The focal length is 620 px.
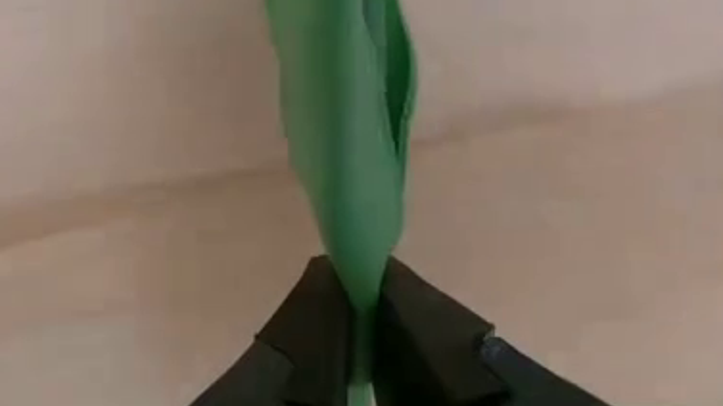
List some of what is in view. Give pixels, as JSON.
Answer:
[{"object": "green stem", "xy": [334, 159]}]

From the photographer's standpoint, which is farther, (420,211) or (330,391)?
(420,211)

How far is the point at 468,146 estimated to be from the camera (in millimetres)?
138

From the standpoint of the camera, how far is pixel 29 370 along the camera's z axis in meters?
0.128

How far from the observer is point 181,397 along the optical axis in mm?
138

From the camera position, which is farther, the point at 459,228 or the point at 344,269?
the point at 459,228

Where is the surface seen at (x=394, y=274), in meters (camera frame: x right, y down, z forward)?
(0.005, 0.011, 0.096)

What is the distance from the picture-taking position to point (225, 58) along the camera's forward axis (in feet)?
0.398

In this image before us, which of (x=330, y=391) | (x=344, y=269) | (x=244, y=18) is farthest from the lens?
(x=244, y=18)

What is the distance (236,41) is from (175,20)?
1.3 centimetres

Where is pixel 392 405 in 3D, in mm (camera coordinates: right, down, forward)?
(4, 27, 85)

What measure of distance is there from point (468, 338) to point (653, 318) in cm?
10.5

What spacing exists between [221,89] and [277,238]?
34 millimetres

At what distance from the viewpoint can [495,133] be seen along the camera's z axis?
5.48 inches

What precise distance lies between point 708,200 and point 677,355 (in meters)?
0.040

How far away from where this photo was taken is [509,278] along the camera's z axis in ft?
0.490

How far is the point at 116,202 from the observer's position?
0.404ft

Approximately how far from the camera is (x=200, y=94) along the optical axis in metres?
0.122
